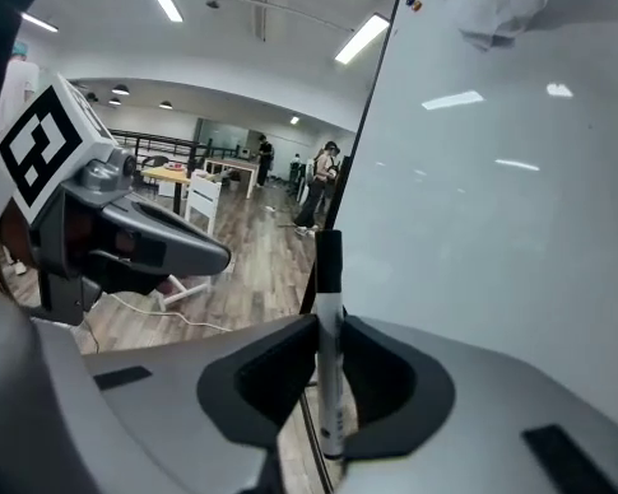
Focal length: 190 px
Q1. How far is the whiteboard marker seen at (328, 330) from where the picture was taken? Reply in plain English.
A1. Measured from the camera, the whiteboard marker seen at (328, 330) is 11.6 cm away.

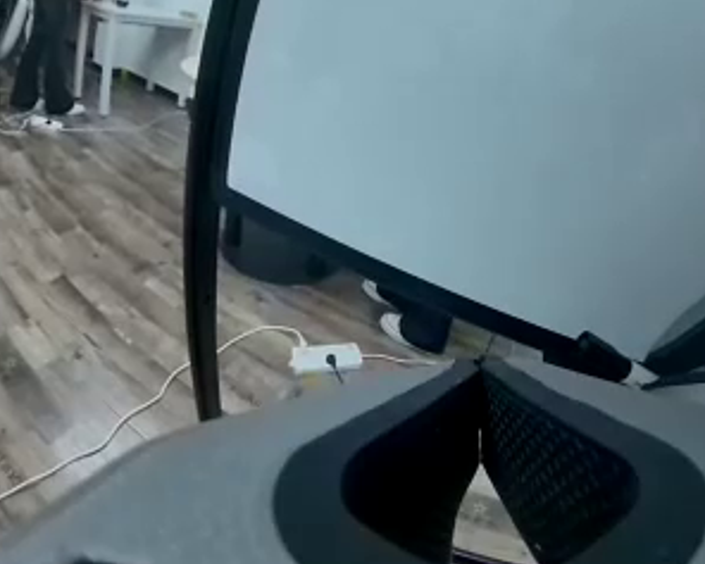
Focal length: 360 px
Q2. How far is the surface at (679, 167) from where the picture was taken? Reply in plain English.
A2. Measured from the camera, the surface at (679, 167) is 14.8 cm away.

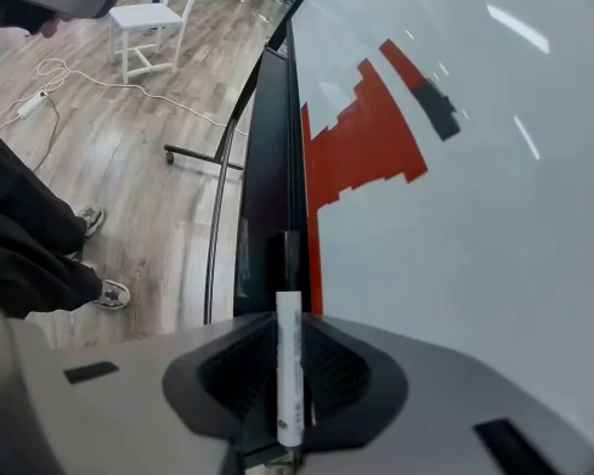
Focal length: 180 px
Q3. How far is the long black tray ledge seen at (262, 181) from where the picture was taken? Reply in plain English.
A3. Measured from the camera, the long black tray ledge seen at (262, 181) is 13.0 cm away.

